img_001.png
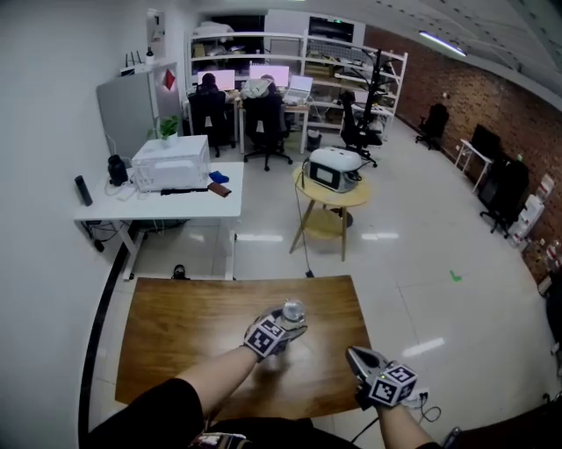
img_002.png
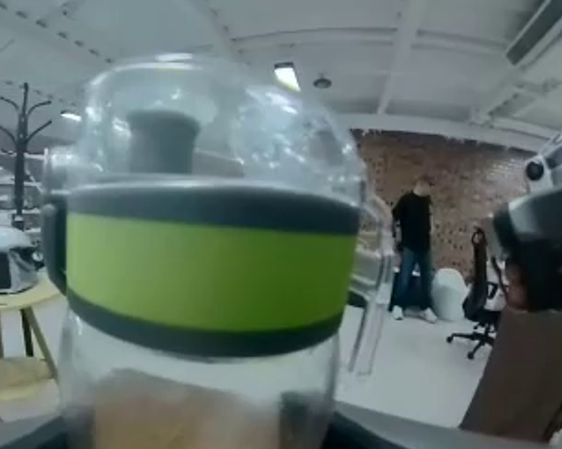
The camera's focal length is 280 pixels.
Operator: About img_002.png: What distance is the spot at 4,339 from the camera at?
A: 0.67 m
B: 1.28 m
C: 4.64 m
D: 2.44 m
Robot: B
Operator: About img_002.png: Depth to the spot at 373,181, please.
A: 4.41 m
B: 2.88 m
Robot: A
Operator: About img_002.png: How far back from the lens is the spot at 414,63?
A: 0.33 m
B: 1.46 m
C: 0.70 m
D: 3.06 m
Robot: D
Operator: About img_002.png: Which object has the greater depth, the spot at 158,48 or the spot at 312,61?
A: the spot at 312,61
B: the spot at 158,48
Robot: A
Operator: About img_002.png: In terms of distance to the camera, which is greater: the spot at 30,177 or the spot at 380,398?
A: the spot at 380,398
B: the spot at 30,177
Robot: B
